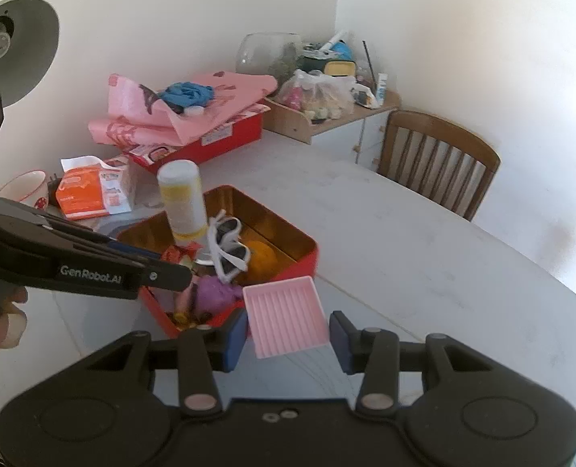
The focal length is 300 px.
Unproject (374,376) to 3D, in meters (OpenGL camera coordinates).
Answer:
(0.021, -0.035, -0.066)

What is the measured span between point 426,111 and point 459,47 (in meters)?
0.30

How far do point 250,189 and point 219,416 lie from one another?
0.50 meters

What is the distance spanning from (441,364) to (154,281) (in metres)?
0.17

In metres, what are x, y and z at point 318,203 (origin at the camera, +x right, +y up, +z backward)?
(0.051, 0.050, -0.506)

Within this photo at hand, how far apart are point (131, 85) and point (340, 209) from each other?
0.43 metres

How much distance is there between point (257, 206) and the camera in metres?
0.39

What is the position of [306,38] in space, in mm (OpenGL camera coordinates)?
(70, 742, -966)

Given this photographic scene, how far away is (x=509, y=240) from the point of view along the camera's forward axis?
0.98 meters

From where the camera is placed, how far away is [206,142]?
57.9 centimetres

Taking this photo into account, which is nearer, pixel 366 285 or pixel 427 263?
pixel 366 285

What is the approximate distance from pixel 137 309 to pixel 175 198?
0.469ft

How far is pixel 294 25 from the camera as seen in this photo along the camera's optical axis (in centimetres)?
88.3

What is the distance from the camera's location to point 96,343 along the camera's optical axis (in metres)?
0.28

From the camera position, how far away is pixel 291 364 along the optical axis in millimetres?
285

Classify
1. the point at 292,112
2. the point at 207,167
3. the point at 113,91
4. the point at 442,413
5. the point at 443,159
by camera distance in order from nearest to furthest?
the point at 442,413, the point at 113,91, the point at 207,167, the point at 292,112, the point at 443,159

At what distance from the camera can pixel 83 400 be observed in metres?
0.05

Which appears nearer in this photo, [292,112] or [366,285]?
[366,285]

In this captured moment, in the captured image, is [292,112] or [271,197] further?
[292,112]

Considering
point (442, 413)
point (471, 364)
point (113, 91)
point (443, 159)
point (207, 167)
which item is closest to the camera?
point (442, 413)

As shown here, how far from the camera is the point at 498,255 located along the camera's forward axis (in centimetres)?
43.1

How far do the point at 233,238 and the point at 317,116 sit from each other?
20.63 inches

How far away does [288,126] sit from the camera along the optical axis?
0.71 meters
